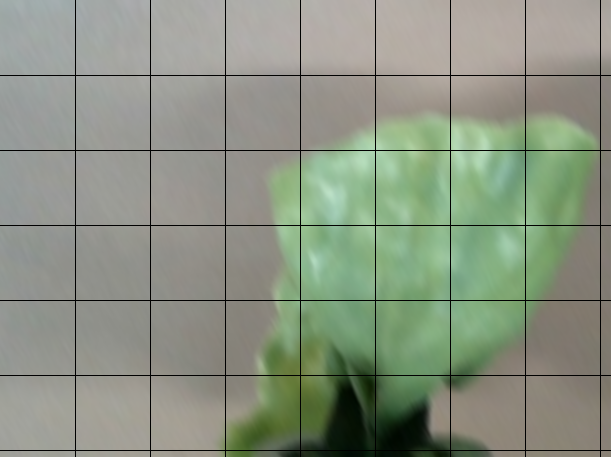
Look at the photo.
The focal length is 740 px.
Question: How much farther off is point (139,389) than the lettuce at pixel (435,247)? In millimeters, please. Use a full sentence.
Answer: From the viewpoint, point (139,389) is farther than the lettuce at pixel (435,247) by approximately 112 millimetres.

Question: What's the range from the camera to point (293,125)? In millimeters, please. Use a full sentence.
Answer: Point (293,125) sits 194 millimetres from the camera.

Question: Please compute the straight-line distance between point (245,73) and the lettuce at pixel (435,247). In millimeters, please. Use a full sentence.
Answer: Measured point to point, point (245,73) and the lettuce at pixel (435,247) are 84 millimetres apart.

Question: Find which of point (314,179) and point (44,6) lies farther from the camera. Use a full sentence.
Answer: Checking point (314,179) against point (44,6), the farther from the camera turns out to be point (44,6).

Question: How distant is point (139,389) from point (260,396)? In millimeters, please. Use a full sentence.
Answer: The actual distance between point (260,396) and point (139,389) is close to 92 millimetres.

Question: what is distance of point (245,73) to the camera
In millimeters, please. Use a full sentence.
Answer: The image puts point (245,73) at a depth of 191 millimetres.

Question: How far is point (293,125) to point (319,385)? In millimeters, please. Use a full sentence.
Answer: The distance from point (293,125) to point (319,385) is 71 millimetres.

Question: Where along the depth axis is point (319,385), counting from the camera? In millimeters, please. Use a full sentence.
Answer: From the lens, point (319,385) is about 154 millimetres away.

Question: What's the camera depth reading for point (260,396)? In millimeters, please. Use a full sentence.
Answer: From the look of it, point (260,396) is 161 millimetres from the camera.

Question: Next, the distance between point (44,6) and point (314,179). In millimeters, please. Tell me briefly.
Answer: Straight-line distance, point (44,6) to point (314,179): 101 millimetres.

